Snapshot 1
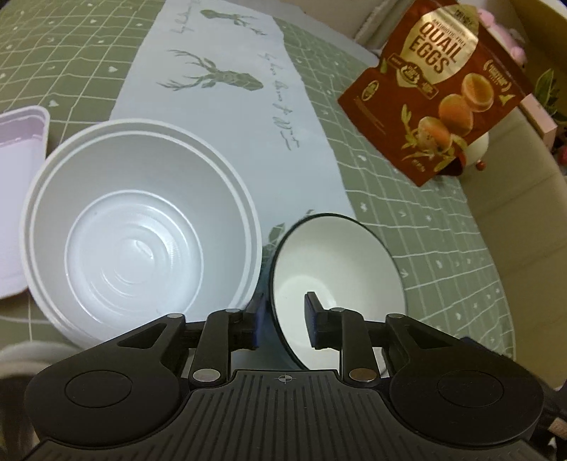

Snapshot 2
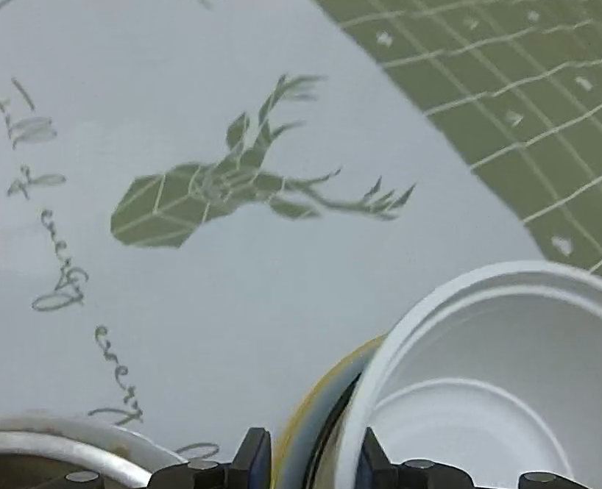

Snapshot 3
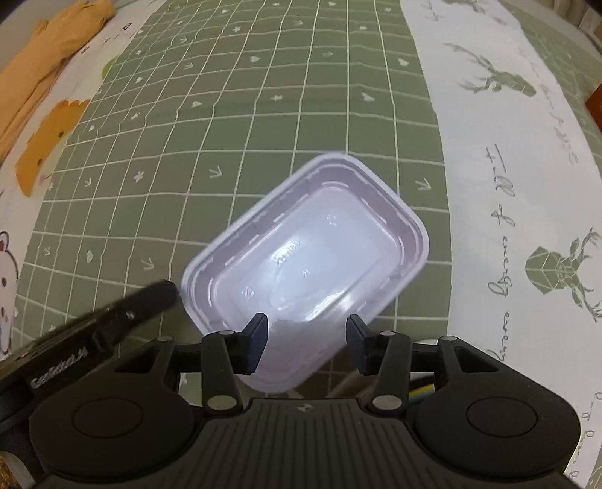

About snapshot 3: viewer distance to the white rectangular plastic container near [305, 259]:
8.0 inches
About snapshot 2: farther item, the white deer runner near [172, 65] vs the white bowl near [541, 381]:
The white deer runner
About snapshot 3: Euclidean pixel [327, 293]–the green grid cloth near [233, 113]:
8.9 inches
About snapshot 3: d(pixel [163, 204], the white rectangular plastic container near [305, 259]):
6.4 inches
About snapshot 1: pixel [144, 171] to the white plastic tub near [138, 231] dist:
1.8 inches
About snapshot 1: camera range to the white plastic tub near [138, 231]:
6.8 inches
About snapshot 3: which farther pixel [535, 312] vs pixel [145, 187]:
Pixel [145, 187]
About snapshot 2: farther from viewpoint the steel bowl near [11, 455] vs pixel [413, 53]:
Pixel [413, 53]
